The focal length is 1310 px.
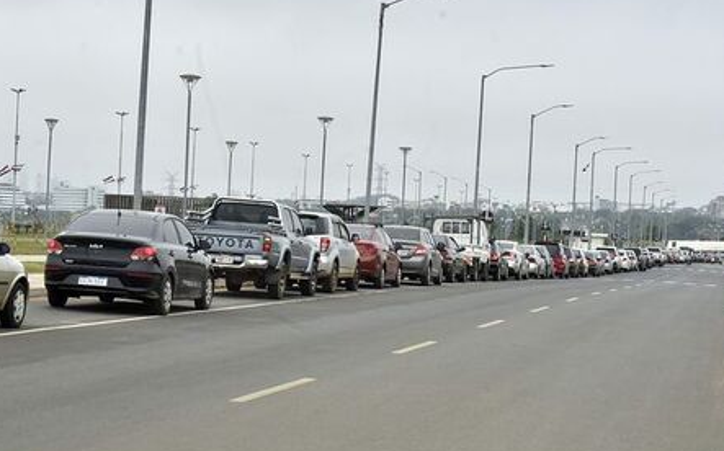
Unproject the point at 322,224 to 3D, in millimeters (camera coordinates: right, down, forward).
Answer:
(-907, -19, 30183)

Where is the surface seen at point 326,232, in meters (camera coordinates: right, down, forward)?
(-0.83, 0.17, 30.13)

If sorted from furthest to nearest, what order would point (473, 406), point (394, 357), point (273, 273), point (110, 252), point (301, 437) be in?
point (273, 273), point (110, 252), point (394, 357), point (473, 406), point (301, 437)

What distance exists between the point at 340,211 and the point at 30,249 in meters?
14.4

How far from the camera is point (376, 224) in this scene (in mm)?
37915

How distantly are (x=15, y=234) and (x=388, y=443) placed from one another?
193 ft

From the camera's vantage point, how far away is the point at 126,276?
19470mm

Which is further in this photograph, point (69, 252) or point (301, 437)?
point (69, 252)

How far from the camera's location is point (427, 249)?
40289 millimetres

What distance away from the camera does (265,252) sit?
25.5m

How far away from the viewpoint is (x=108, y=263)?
1950 cm

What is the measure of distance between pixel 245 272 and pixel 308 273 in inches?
110

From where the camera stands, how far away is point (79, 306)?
21409mm

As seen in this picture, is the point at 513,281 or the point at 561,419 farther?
the point at 513,281

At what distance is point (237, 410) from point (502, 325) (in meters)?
12.0

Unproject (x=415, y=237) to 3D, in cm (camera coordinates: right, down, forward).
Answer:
(167, 38, 4057)

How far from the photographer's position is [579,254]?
72680 millimetres

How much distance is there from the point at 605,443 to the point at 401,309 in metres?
15.9

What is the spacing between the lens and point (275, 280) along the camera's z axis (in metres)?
26.0

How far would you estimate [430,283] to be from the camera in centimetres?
4196

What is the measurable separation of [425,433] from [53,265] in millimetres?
11447

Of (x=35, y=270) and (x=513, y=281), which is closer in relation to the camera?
(x=35, y=270)

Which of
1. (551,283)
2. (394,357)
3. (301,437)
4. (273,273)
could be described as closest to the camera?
(301,437)
